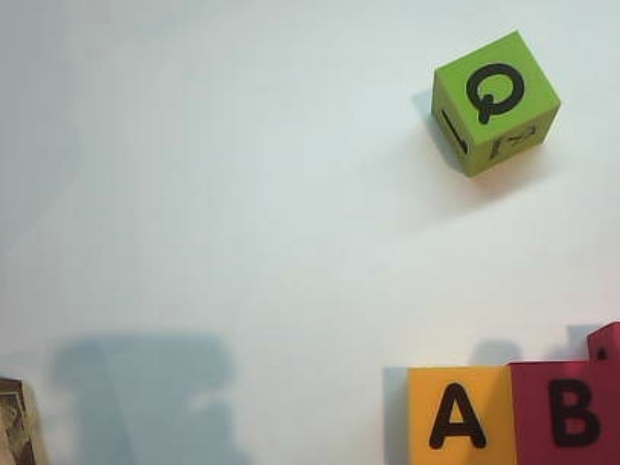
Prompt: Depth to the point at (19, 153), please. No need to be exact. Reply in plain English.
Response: 45 centimeters, roughly.

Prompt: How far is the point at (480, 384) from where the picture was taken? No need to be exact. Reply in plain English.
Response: Around 32 centimeters.

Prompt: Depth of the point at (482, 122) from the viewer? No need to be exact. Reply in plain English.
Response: That's 36 centimeters.

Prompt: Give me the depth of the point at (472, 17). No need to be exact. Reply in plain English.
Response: I'd estimate 43 centimeters.

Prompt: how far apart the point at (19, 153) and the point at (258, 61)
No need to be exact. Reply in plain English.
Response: Approximately 16 centimeters.

